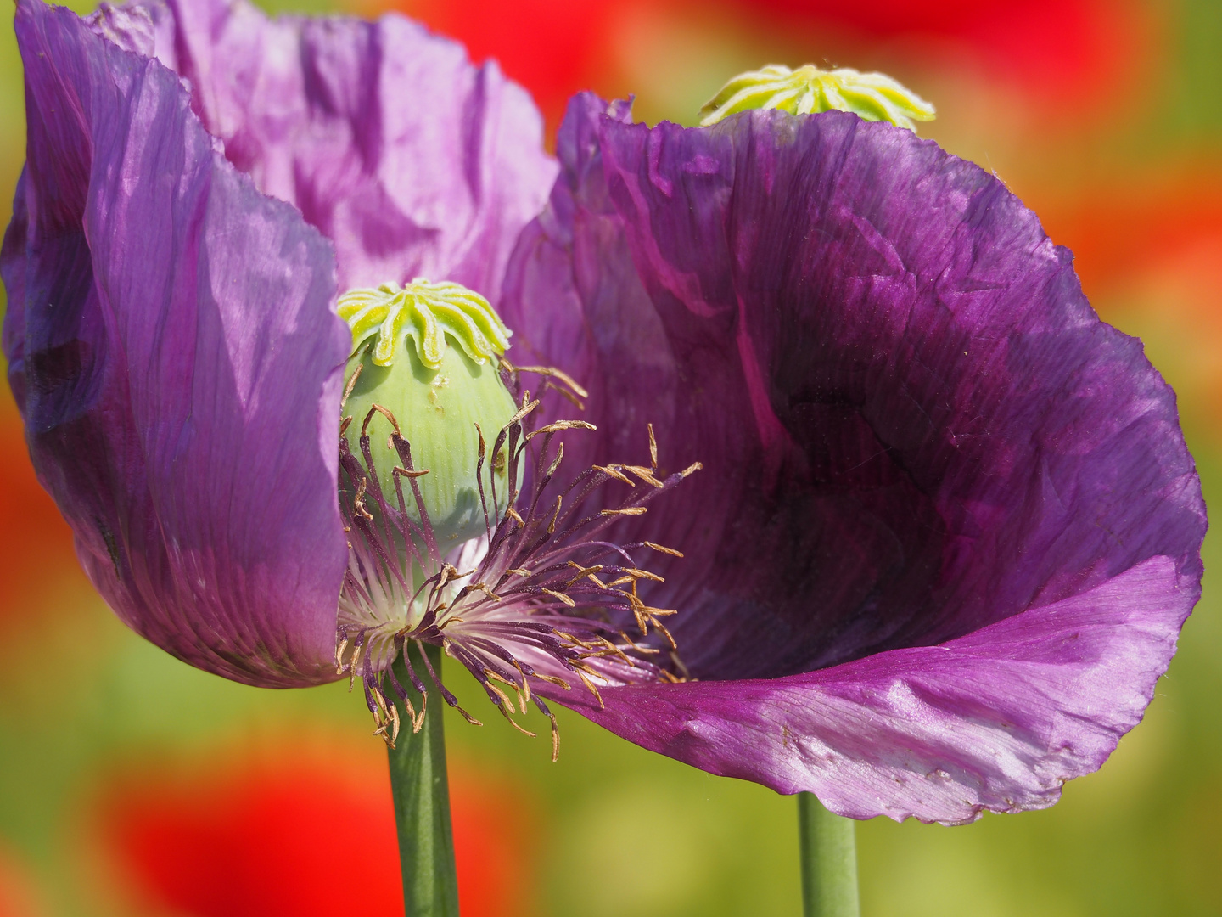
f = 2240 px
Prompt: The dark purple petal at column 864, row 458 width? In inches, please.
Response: I'd estimate 2.6 in.

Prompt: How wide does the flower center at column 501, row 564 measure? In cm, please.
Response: Looks like 3.3 cm.

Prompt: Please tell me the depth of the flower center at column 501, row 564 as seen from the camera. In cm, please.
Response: Somewhere near 19.9 cm.

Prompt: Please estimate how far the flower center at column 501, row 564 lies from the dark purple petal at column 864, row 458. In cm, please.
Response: Approximately 3.4 cm.

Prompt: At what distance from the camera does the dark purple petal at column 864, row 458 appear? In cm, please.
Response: 18.8 cm.

